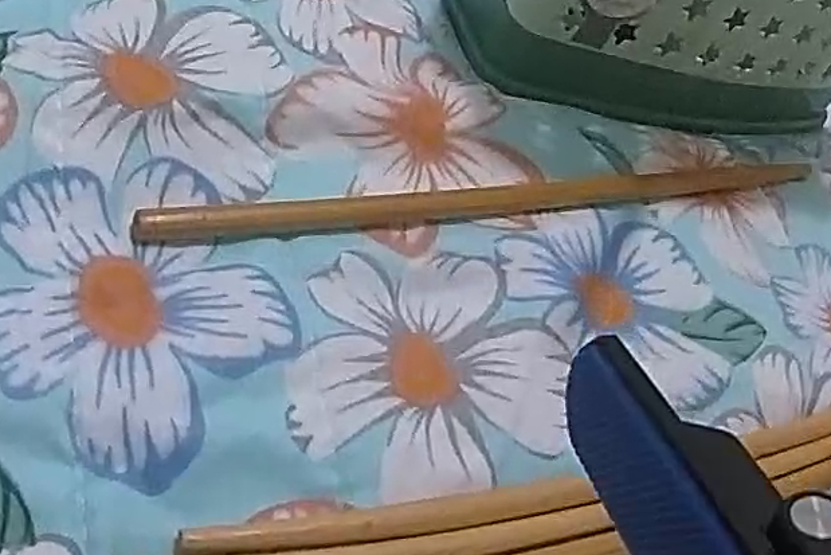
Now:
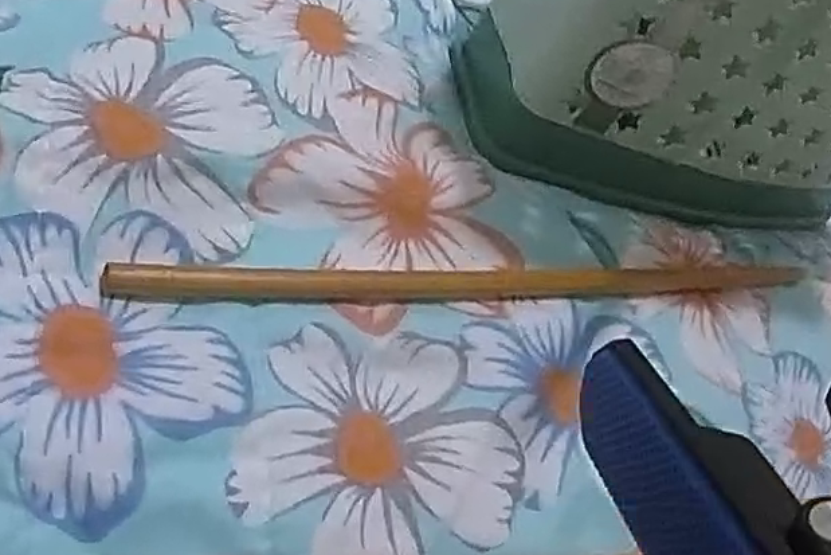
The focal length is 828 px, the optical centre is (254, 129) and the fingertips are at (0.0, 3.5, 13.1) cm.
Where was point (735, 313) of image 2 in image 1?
[751, 211]
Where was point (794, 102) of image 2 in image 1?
[782, 0]
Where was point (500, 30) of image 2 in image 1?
out of view
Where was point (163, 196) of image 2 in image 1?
[182, 141]
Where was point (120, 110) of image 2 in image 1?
[130, 61]
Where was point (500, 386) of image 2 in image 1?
[540, 295]
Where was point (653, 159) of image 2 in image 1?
[652, 69]
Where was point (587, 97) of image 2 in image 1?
[583, 11]
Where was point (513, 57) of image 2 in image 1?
out of view
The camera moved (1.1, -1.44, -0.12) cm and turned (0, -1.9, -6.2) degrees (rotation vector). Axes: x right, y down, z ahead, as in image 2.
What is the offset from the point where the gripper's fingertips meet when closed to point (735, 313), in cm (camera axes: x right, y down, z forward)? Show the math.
In image 1: (751, 211)
Lens distortion: too large to triangulate
Estimated depth ~ 23.0 cm
Right of the camera ~ 15.5 cm
Down from the camera ~ 6.0 cm
Offset = (right, down, depth) - fingertips = (15.5, 6.0, 23.0) - (0.0, 3.5, 13.1) = (15.5, 2.5, 9.9) cm
Between the fingers? no
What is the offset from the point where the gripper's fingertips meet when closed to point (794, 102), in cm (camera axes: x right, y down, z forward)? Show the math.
In image 1: (782, 0)
Lens distortion: too large to triangulate
Estimated depth ~ 22.2 cm
Right of the camera ~ 17.1 cm
Down from the camera ~ -0.8 cm
Offset = (right, down, depth) - fingertips = (17.1, -0.8, 22.2) - (0.0, 3.5, 13.1) = (17.1, -4.3, 9.1) cm
Between the fingers? no
